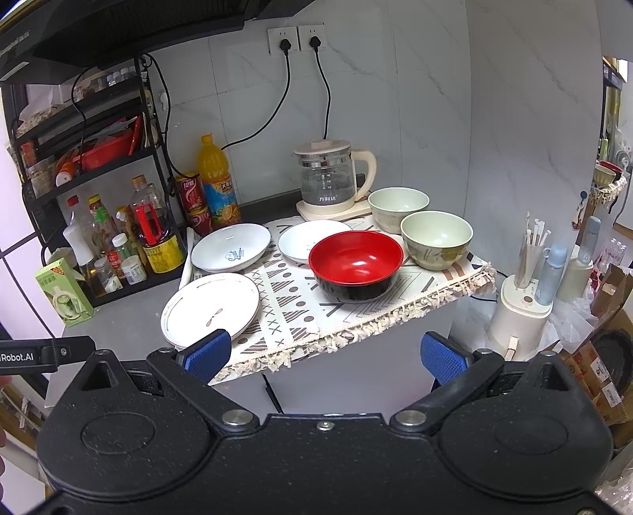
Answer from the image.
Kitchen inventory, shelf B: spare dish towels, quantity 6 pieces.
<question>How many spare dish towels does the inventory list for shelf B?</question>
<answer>6 pieces</answer>
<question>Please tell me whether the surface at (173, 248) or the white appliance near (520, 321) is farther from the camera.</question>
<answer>the white appliance near (520, 321)</answer>
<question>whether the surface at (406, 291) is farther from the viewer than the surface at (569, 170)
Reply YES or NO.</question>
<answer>NO</answer>
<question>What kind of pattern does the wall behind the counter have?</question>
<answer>Grey marble-like veining</answer>
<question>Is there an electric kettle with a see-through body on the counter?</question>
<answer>Yes, there is.</answer>
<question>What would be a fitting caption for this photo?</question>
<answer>Bowls and plates sit on a fringed cloth on a kitchen counter, seen from above a gripper.</answer>
